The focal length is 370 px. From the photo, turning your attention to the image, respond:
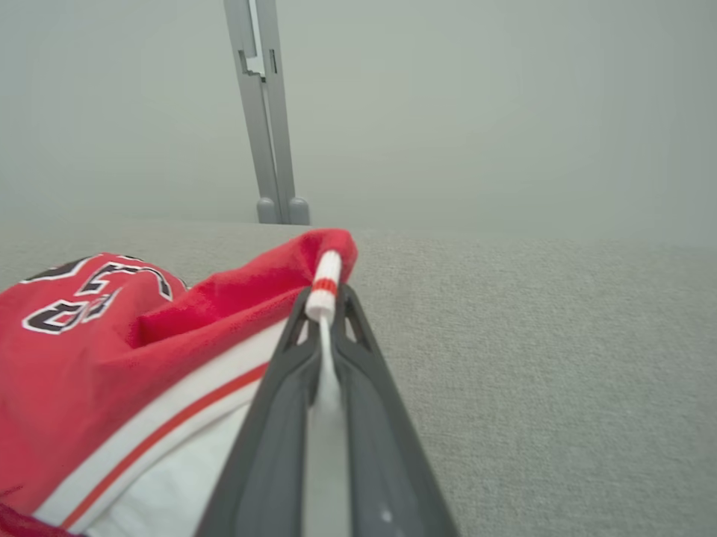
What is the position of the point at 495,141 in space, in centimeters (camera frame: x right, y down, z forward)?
(22.9, -21.5, 65.5)

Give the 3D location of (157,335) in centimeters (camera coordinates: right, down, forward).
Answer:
(-8.3, 2.8, 14.4)

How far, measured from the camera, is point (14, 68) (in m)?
0.59

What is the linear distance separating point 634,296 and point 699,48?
19.17 inches

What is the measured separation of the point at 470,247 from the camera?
0.39 meters

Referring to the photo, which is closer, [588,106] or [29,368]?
[29,368]

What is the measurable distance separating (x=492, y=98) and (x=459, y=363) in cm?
50.5

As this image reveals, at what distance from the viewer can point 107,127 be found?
65.5cm

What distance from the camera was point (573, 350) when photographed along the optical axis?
0.920ft

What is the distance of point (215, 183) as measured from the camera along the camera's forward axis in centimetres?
72.2

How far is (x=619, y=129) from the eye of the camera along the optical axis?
0.64 m

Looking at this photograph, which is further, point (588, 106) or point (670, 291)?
point (588, 106)

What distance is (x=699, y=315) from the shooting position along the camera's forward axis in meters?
0.32

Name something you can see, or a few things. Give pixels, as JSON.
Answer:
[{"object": "hem", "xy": [324, 286]}]

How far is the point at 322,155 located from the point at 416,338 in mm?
494

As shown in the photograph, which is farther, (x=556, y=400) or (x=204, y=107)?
(x=204, y=107)

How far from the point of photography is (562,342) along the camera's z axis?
28.4 cm

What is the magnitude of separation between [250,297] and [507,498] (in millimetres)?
172
